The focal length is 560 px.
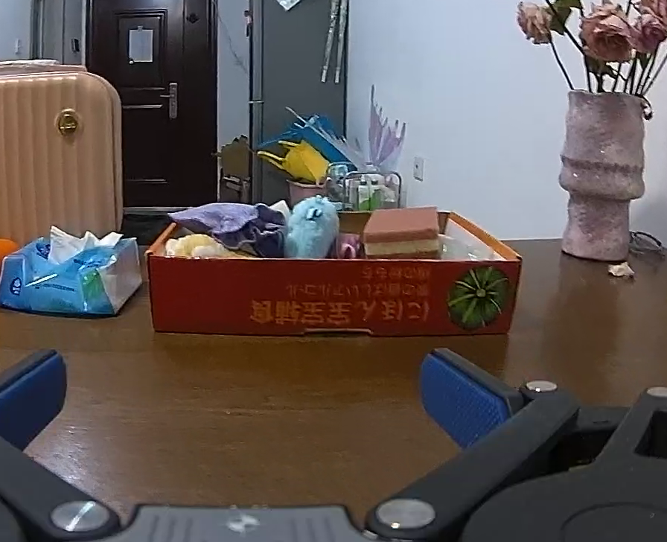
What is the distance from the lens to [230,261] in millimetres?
445

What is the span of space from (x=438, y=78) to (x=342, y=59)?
1372mm

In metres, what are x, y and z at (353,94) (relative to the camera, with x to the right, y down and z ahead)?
(0.128, -0.960, 2.963)

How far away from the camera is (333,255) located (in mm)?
536

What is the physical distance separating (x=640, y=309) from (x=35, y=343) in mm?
608

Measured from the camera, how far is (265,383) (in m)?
0.39

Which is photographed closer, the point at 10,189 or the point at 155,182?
the point at 10,189

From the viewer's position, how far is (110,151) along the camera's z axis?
1.939 ft

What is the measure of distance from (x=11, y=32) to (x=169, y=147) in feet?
6.83

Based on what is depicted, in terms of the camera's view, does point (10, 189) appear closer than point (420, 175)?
Yes

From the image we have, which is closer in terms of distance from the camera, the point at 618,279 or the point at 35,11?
the point at 618,279

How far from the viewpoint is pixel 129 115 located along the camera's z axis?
4.44 m

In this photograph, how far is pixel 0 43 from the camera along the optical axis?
7.886 ft

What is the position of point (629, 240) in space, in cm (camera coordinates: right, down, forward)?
(49.2, -3.9, 82.7)

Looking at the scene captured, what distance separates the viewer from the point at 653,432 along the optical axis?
8.7cm

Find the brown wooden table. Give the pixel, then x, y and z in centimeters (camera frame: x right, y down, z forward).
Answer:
(248, 390), at (-5.7, 8.3, 37.8)

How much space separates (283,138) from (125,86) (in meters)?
2.26

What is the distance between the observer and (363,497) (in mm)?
275
